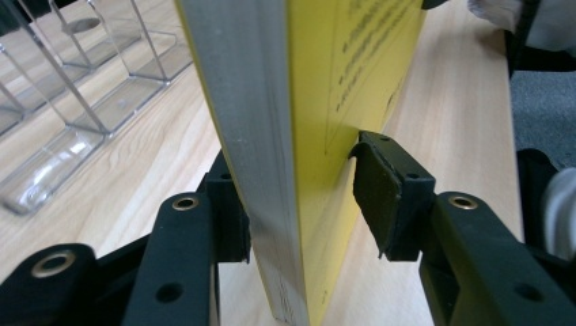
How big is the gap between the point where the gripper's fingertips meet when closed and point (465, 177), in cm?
13.8

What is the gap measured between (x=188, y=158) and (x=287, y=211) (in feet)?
0.56

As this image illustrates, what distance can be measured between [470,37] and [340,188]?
319 millimetres

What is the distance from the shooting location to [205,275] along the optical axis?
2.10 inches

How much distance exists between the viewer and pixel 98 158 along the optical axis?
230 millimetres

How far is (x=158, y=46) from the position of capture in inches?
13.53

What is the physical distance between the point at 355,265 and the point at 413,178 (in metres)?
0.10

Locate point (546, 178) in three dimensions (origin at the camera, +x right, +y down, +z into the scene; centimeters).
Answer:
(24.4, 1.5, 27.3)

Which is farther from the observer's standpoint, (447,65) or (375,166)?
(447,65)

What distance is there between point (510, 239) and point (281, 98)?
55 mm

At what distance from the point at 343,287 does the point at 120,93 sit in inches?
10.54

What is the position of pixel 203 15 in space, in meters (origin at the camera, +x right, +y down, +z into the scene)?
(-0.013, -0.022, 0.044)

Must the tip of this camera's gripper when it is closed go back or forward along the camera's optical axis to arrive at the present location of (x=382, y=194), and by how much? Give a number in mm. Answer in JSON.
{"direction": "back", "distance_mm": 26}

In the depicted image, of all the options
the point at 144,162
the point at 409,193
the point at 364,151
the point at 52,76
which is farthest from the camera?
the point at 52,76

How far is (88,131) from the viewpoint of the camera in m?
0.25

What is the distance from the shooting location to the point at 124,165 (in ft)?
0.73

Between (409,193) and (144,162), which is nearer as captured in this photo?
(409,193)

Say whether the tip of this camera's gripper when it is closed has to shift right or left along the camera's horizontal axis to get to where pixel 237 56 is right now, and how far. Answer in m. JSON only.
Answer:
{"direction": "left", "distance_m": 0.019}

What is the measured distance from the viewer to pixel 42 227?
0.625 feet

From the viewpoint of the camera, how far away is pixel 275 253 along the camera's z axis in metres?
0.09

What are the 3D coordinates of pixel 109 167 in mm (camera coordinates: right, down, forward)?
(-134, 4, 222)

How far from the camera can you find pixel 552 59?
301mm

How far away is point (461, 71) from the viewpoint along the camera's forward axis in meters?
0.28

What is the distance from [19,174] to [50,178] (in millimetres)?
28

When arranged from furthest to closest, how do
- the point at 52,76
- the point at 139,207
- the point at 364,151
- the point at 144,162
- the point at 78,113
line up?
the point at 52,76 > the point at 78,113 > the point at 144,162 > the point at 139,207 > the point at 364,151

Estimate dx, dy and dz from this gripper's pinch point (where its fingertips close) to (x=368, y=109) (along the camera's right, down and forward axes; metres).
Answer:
(0.022, -0.028, 0.005)

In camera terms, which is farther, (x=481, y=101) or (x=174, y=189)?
(x=481, y=101)
